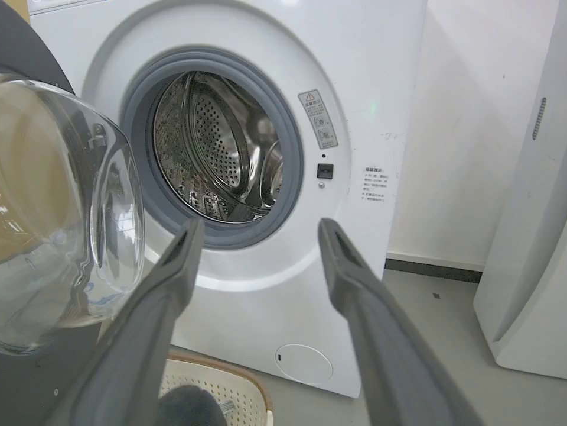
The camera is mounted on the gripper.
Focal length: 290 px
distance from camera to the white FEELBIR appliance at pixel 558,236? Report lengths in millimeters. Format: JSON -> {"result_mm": 552}
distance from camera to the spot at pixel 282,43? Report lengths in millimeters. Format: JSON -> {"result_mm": 370}
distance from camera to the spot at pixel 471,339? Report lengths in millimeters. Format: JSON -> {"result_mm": 761}
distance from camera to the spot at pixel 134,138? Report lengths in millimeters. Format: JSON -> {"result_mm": 495}
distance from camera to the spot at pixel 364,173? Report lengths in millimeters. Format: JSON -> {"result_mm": 396}
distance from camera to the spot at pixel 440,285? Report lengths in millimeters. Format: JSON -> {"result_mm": 951}
